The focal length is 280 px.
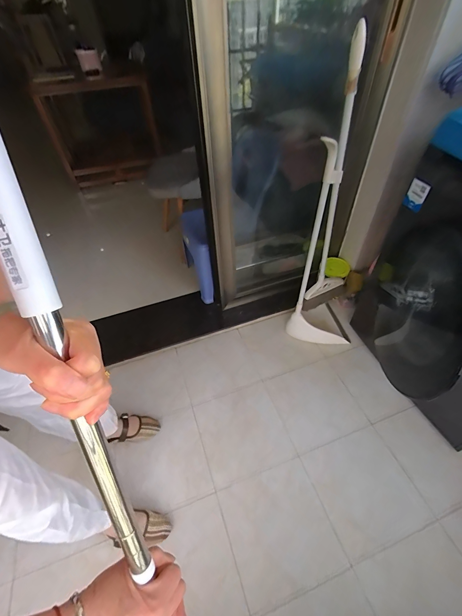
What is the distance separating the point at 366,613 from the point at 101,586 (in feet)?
2.597

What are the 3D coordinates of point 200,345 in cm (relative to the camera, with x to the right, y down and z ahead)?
(-13.8, 17.0, 128.6)

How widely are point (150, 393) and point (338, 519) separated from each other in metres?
0.764

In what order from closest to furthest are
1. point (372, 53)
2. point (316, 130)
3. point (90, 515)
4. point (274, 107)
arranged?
point (90, 515) → point (372, 53) → point (316, 130) → point (274, 107)

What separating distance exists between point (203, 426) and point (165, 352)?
39.2 cm

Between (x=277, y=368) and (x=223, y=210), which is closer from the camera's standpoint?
(x=223, y=210)

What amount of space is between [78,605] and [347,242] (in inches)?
61.28

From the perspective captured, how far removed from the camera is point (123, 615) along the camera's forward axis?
0.279m

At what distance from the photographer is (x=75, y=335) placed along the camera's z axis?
0.238 m

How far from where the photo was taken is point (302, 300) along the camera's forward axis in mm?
1198

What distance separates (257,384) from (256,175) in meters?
1.003

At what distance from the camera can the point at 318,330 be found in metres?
1.211

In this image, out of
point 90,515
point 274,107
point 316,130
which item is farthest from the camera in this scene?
point 274,107

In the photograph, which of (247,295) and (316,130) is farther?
(247,295)

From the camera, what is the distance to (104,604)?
282 millimetres

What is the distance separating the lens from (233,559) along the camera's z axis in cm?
81.1

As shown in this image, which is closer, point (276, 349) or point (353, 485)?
point (353, 485)

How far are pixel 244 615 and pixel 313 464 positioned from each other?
421mm

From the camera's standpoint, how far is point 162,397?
1123 mm

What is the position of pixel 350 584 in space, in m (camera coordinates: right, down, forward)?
(0.318, 0.736, 0.755)

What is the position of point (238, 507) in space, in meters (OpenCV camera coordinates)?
(0.024, 0.621, 0.881)

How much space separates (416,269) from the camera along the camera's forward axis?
978 millimetres

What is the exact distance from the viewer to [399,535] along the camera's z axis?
0.824 meters
